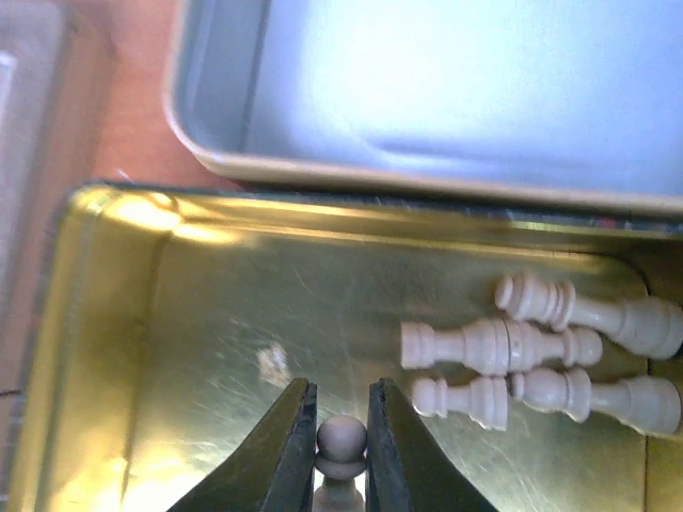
Q: What's farther from the viewpoint: the spot at pixel (384,334) or the spot at pixel (206,66)?
A: spot at pixel (384,334)
Q: How far off is the spot at pixel (456,326) from whoever took this picture? (Unit: inches) Leave out the unit.
A: 5.4
Q: What is the distance between the camera and the spot at pixel (614,460)? (Unit: inches) Leave out the unit.
A: 5.0
Q: does the spot at pixel (655,458) sit further than 7.1 inches away from the lens
A: No
Q: What distance is the spot at pixel (466,234) from the camera at? (Unit: inches) Leave out the unit.
A: 5.0
Q: Please tell me the depth of the spot at pixel (432,356) as seen from the camera. (Unit: inches) Leave out the unit.
A: 5.0
